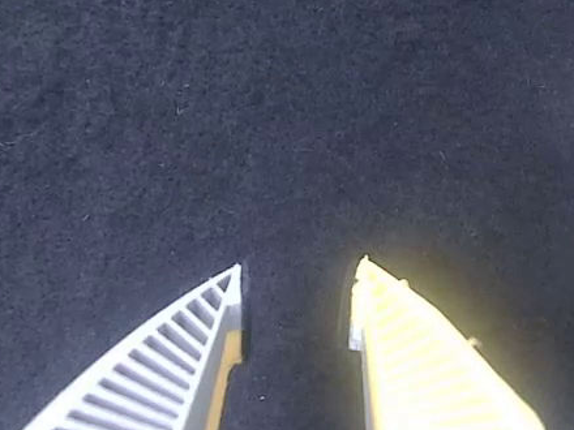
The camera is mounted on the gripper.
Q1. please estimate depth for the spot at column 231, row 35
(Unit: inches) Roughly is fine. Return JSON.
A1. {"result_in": 7}

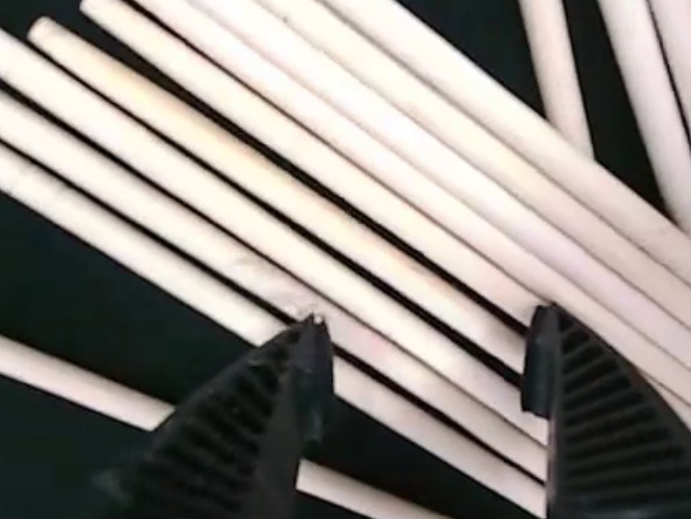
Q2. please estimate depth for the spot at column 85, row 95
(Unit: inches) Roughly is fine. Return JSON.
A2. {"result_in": 5}

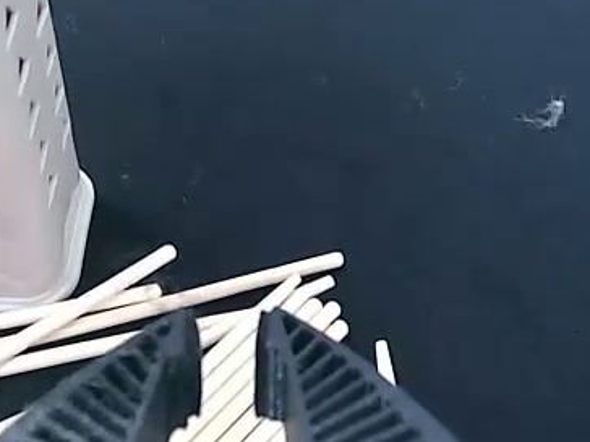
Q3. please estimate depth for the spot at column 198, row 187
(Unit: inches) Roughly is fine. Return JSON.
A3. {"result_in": 11}

